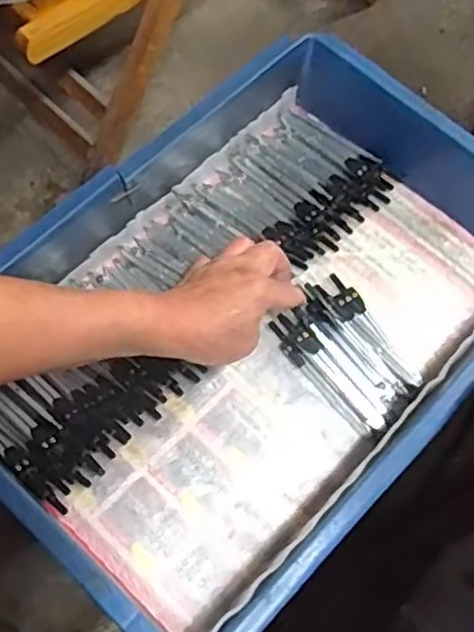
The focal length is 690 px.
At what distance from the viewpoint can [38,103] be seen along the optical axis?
1.16 metres

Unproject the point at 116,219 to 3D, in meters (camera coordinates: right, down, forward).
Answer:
(-0.092, -0.071, 0.528)

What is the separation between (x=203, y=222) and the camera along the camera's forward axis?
1.854 feet

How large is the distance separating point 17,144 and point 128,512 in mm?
903

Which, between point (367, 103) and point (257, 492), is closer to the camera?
point (257, 492)

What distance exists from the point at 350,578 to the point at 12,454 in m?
0.28

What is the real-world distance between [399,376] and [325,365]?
2.23 inches

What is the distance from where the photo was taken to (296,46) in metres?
0.58

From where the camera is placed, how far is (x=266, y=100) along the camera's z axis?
23.23 inches

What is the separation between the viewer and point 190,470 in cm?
47.7

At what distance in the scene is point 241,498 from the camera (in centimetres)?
47.1

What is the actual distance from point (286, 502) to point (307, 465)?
32mm

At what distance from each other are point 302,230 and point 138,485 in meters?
0.24

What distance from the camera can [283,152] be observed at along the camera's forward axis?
60.1cm

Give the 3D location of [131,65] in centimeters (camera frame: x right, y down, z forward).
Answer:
(-14.9, -34.6, 99.7)

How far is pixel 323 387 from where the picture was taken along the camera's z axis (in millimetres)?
515

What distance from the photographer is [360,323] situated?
53.3cm

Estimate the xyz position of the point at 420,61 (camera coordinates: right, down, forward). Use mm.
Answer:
(329, -453, 1308)

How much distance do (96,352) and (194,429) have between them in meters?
0.12
